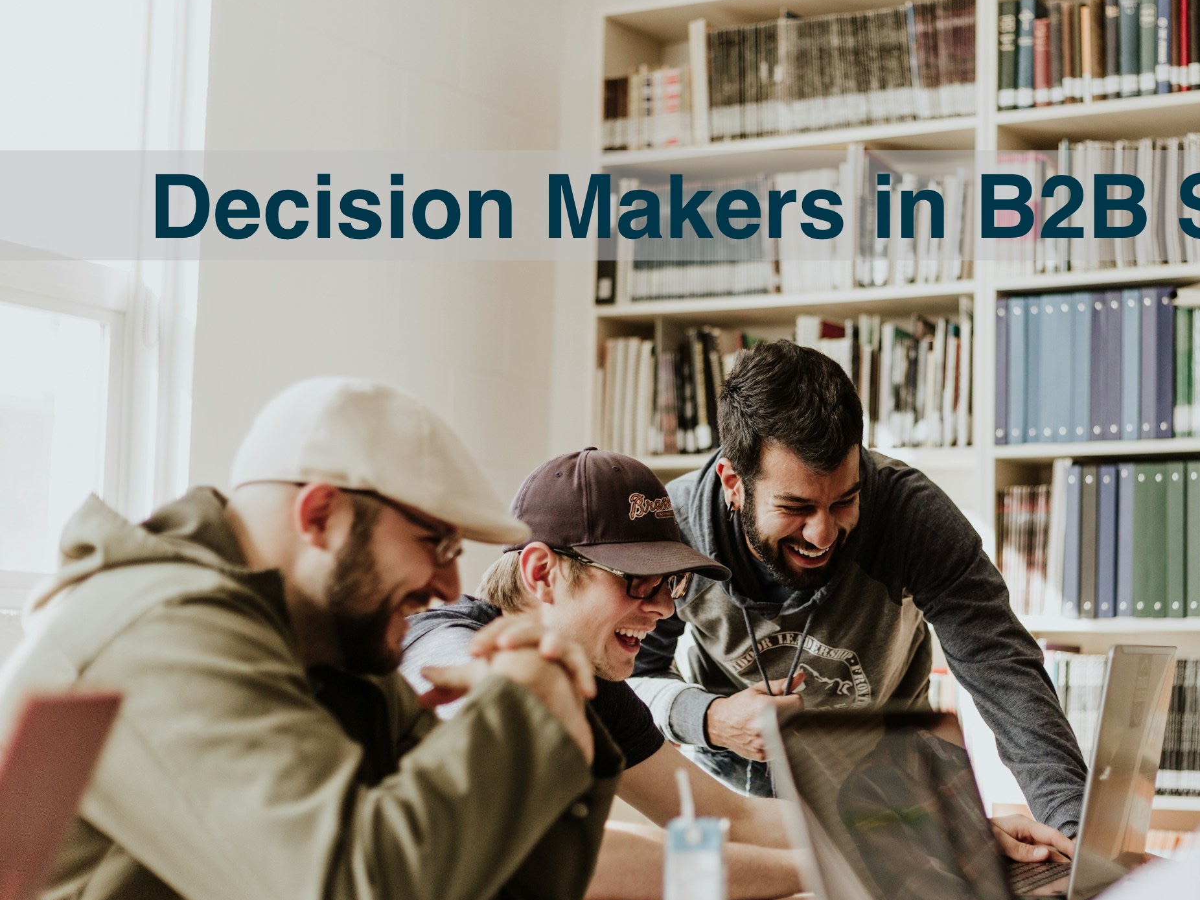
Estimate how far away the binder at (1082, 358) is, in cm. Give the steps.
Endpoints: (1082, 292), (1081, 441)
Actual span ≈ 32.2 cm
Span in the image = sqrt((1082 - 1081)^2 + (441 - 292)^2) = 149 px
Focal length ≈ 1480 px
Distance from the camera = focal length * actual span / span in the image = 1480 * 32.2 / 149 = 319.8 cm
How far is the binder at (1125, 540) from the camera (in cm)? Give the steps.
Endpoints: (1125, 462), (1123, 617)
Actual span ≈ 32.6 cm
Span in the image = sqrt((1125 - 1123)^2 + (617 - 462)^2) = 155 px
Distance from the camera = focal length * actual span / span in the image = 1480 * 32.6 / 155 = 311.3 cm
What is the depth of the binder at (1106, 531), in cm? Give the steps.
Endpoints: (1108, 464), (1105, 617)
Actual span ≈ 32.4 cm
Span in the image = sqrt((1108 - 1105)^2 + (617 - 464)^2) = 153 px
Distance from the camera = focal length * actual span / span in the image = 1480 * 32.4 / 153 = 313.4 cm
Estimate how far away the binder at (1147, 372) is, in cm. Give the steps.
Endpoints: (1149, 287), (1149, 439)
Actual span ≈ 32.4 cm
Span in the image = 439 - 287 = 152 px
Distance from the camera = focal length * actual span / span in the image = 1480 * 32.4 / 152 = 315.5 cm
